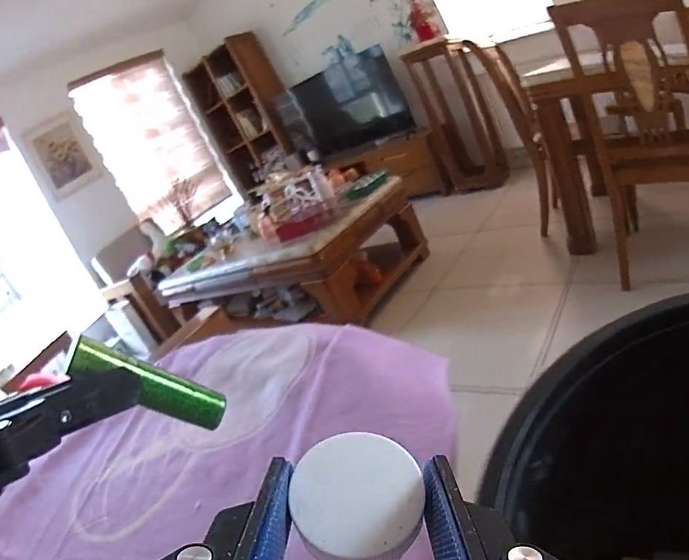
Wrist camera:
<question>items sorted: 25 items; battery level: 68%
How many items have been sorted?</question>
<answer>25 items have been sorted.</answer>
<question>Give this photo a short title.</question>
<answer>Grippers at work in a living room</answer>
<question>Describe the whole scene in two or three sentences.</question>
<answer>A tilted view of a bright living room shows wooden furniture, including a cluttered coffee table, a bookcase, and a dining table with chairs, with a television at the back. In the foreground, a gripper holds a round white object over a purple cloth, and another gripper on the left holds a shiny cylinder. A large black round container sits at the lower right.</answer>
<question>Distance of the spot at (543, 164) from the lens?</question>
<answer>about 73.9 in</answer>
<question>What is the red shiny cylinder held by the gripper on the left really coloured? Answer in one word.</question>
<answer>Green</answer>
